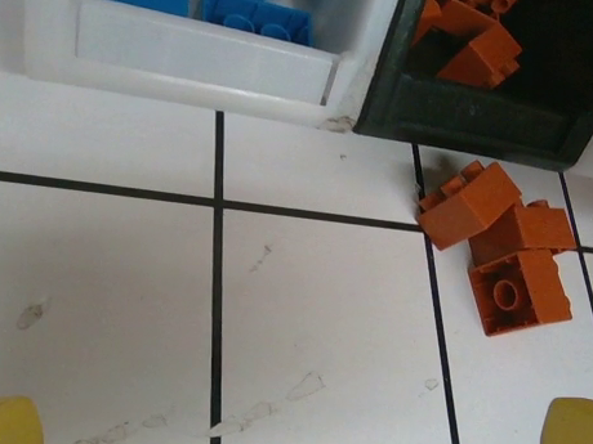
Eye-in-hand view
Along the camera's viewing axis, the surface at (0, 304) is 16cm out.
Seen from the camera, of the black bin @ (491, 131) and the tiled table @ (66, 312) the further one is the black bin.
Measured from the camera, the surface at (31, 201) is 18cm away.
Seen from the camera, the surface at (417, 171) lies further off than the surface at (59, 287) by about 8cm.
The surface at (163, 45) sits 17cm from the camera.
The photo places the surface at (502, 370) at a depth of 23cm.
